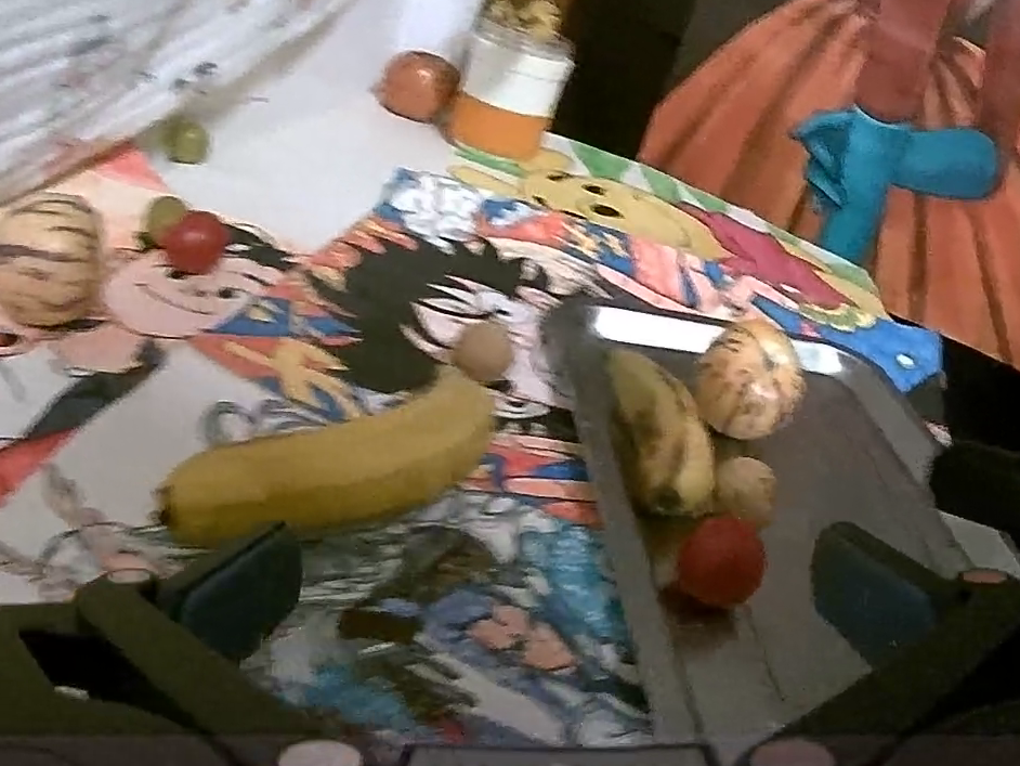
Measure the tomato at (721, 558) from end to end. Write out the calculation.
True size ≈ 3.3 cm
Opposite edges: (707, 611), (733, 518)
Size in the image = √((733 − 707)² + (611 − 518)²) = 97 px
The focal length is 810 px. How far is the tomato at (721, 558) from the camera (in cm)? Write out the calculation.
Distance = focal length × true size ÷ size in the image = 810 × 3.3 ÷ 97 = 27.6 cm
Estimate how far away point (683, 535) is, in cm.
29.1
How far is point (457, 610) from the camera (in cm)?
22.1
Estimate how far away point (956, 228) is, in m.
0.875
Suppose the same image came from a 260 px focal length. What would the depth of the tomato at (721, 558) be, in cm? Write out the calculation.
Distance = focal length × true size ÷ size in the image = 260 × 3.3 ÷ 97 = 8.8 cm
